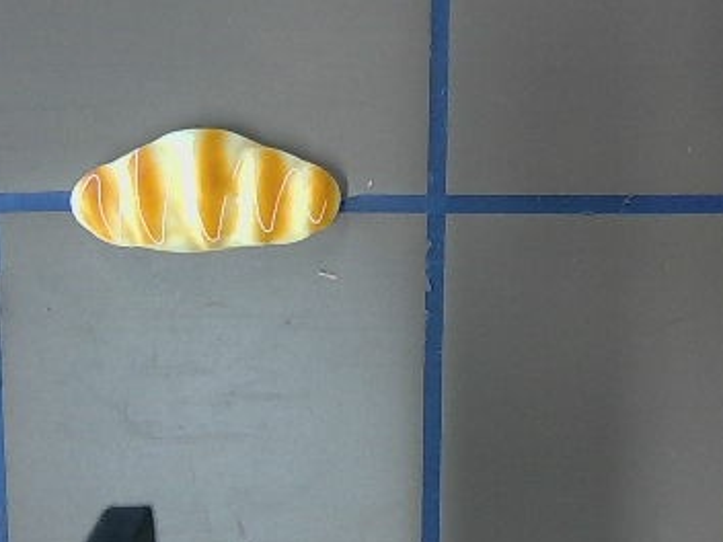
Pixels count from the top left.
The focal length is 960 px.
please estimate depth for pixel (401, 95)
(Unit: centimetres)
49.3 centimetres

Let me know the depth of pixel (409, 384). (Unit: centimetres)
51.1 centimetres

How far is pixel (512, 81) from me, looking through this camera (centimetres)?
49.0 centimetres

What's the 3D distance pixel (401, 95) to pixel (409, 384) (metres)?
0.152 metres

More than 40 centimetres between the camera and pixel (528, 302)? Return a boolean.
True

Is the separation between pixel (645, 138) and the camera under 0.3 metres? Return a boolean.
False

